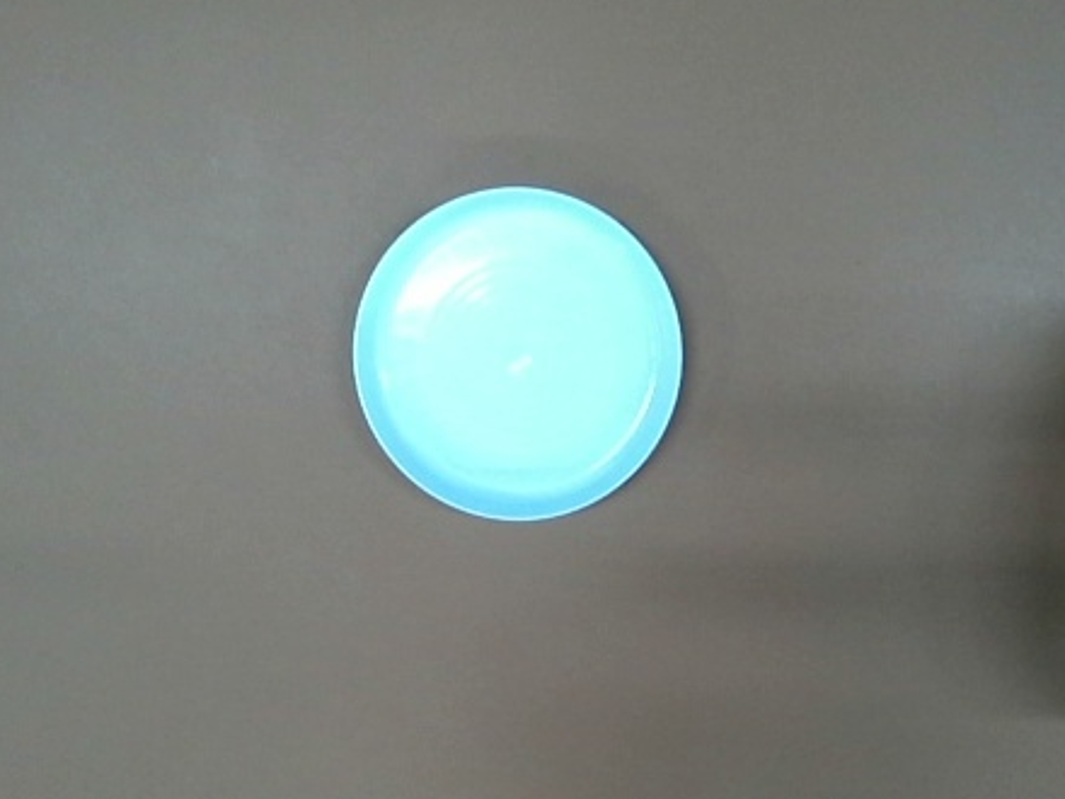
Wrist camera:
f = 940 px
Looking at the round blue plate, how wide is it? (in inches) 7.3in
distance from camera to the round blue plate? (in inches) 21.2in
